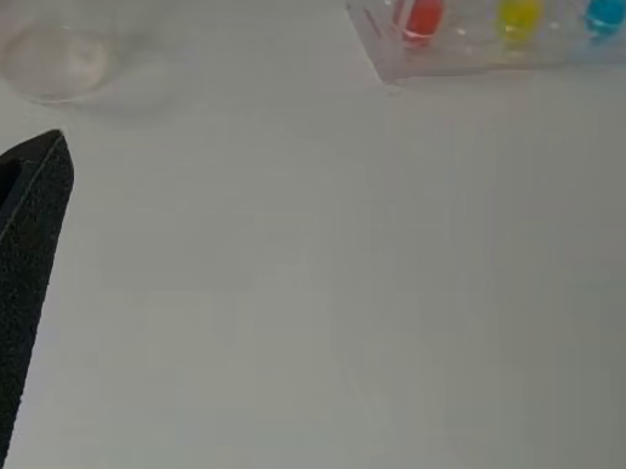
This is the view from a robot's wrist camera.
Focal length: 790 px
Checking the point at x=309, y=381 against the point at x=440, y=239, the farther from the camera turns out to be the point at x=440, y=239.
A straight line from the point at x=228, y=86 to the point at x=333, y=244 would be 0.130 metres long.
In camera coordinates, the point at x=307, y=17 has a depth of 0.530 metres.
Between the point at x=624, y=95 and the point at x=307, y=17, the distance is 0.225 metres.
